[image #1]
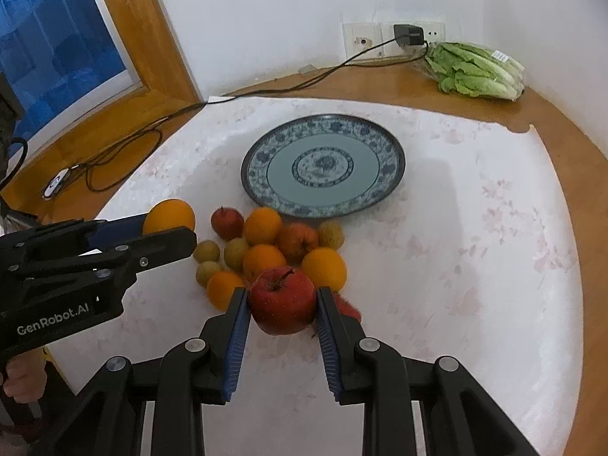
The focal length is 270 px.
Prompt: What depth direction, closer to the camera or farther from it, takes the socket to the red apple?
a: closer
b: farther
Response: a: closer

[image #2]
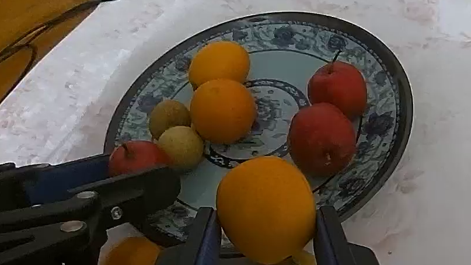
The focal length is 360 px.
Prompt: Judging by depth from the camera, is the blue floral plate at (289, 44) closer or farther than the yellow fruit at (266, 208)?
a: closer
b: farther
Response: b: farther

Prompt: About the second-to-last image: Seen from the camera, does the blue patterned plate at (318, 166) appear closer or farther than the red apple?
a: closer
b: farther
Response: b: farther

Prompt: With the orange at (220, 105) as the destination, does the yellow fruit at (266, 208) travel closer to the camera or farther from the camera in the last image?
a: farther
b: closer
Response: a: farther

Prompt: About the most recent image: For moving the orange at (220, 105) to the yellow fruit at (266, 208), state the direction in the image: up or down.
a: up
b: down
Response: b: down

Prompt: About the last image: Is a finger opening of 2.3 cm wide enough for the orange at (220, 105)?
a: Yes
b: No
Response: b: No

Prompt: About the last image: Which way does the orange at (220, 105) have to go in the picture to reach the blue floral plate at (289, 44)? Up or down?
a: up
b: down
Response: a: up

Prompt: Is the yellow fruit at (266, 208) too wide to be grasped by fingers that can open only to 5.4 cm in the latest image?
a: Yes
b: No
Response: b: No

